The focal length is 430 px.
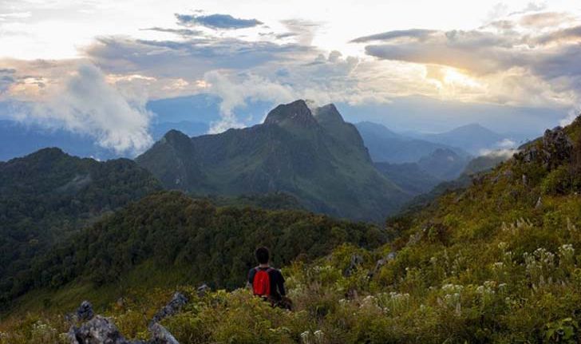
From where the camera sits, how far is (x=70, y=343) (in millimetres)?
8781

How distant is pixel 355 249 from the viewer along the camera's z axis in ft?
82.0

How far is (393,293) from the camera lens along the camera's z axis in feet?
34.6

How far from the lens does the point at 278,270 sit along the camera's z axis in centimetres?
1237

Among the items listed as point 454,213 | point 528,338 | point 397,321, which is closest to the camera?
point 528,338

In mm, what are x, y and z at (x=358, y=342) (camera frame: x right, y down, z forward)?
(1292, 3218, 8164)

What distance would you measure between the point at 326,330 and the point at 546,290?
4289mm

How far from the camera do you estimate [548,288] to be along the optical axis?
27.1ft

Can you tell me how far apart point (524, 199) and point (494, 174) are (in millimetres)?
6958

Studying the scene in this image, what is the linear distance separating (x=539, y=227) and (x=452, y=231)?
4.51 m

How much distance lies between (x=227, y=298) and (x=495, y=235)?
976cm

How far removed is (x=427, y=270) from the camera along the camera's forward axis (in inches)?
556

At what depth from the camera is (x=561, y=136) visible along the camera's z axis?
64.3 ft

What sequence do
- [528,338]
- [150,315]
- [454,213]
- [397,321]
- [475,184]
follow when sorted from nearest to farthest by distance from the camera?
[528,338], [397,321], [150,315], [454,213], [475,184]

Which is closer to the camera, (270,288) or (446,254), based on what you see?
(270,288)

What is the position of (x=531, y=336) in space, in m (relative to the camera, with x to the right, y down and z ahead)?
(4.02, 2.74, 7.19)

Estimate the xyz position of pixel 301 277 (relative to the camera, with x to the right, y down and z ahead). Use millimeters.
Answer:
(410, 4012, 16422)

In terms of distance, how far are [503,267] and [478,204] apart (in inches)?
407

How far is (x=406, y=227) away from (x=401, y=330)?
79.1ft

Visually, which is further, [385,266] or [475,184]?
[475,184]

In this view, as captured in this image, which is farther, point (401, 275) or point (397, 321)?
point (401, 275)

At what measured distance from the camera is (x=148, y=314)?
1281 centimetres

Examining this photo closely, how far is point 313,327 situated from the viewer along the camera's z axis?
8.77m
